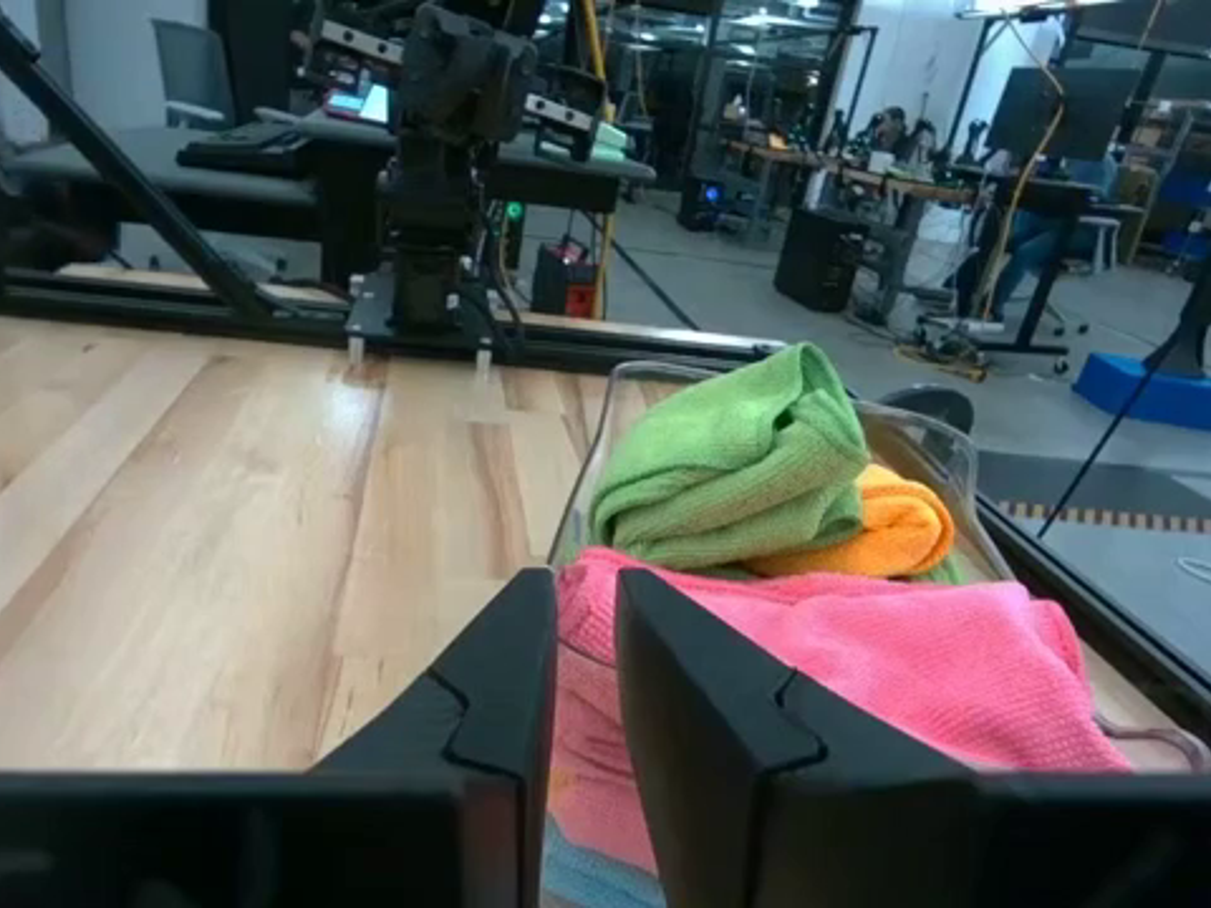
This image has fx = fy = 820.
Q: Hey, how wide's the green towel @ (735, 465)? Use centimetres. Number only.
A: 10
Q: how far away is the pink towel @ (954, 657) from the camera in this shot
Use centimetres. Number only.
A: 22
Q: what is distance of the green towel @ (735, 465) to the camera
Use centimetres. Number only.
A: 29
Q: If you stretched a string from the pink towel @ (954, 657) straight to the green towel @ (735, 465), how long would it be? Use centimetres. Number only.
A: 10
